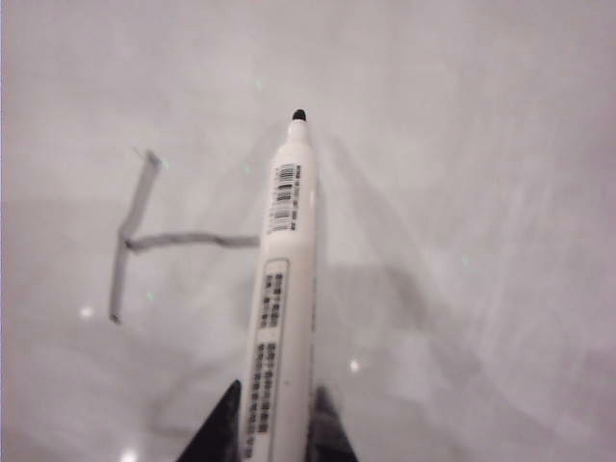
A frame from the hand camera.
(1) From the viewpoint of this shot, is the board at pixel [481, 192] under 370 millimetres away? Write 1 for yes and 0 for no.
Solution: 1
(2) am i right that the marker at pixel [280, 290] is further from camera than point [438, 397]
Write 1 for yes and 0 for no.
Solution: 0
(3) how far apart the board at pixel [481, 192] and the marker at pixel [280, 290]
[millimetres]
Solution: 92 millimetres
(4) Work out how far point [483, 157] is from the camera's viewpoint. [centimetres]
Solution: 15.3 centimetres
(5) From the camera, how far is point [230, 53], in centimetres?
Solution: 16.3 centimetres
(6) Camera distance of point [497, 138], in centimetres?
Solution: 15.0 centimetres
